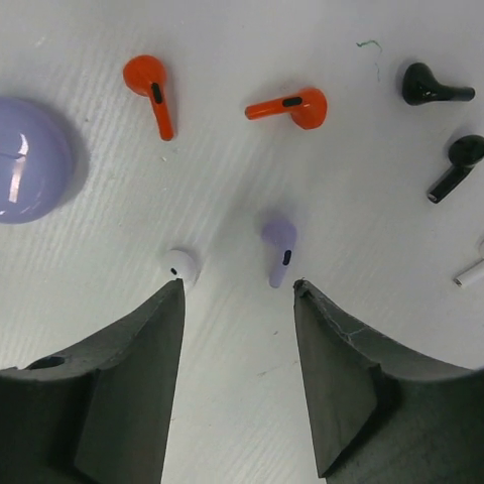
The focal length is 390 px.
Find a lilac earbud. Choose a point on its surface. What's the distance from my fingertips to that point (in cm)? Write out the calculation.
Where the fingertips would meet: pixel (239, 287), depth: about 14.9 cm
Lilac earbud: pixel (278, 232), depth: about 17.3 cm
Ahead = object depth - fingertip depth = 17.3 - 14.9 = 2.4 cm
Right of the fingertips: about 1.7 cm
Down from the fingertips: about -2.2 cm
Straight-line distance = sqrt(ahead^2 + right^2 + down^2) = sqrt(2.4^2 + 1.7^2 + (-2.2)^2) = 3.7 cm
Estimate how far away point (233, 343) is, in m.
0.198
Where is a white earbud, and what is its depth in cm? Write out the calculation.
Pixel: (179, 266)
Edge pixels: (167, 253), (195, 280)
Apparent size = sqrt((195 - 167)^2 + (280 - 253)^2) = 39 px
Physical size: about 1.9 cm
Distance from the camera = focal length * physical size / apparent size = 390 * 1.9 / 39 = 19.0 cm
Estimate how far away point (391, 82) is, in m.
0.165
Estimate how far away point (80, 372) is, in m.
0.064
